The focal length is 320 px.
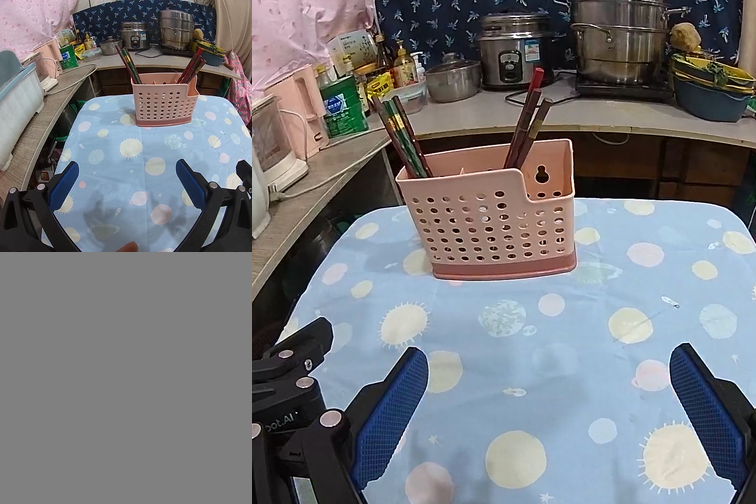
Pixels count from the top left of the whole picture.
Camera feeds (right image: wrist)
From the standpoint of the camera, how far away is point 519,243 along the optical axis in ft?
1.172

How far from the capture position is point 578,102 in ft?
2.561

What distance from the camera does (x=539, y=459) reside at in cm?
22.8

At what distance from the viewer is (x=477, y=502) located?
8.07 inches

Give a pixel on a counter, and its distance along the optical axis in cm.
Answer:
[600, 115], 69.8 cm

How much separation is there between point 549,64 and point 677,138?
47.4 cm

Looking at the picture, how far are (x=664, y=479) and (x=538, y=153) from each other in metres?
0.347

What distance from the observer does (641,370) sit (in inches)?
10.61

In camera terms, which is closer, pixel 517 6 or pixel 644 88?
pixel 644 88

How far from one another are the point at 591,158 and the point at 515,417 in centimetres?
70.3

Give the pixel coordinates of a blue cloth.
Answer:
[548, 330]

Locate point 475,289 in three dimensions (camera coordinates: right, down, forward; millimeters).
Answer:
(-35, 46, 386)

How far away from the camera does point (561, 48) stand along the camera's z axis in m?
1.045

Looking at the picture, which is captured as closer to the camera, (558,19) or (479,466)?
(479,466)

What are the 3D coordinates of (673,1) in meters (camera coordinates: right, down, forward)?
(0.555, -0.918, 0.760)

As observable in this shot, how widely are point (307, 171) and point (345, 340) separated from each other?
0.496 m

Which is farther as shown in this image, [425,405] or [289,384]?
[425,405]

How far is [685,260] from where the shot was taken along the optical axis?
1.183 ft

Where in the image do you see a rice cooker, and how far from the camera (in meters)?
(514, 51), 0.832 meters

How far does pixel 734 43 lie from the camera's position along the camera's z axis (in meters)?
0.716
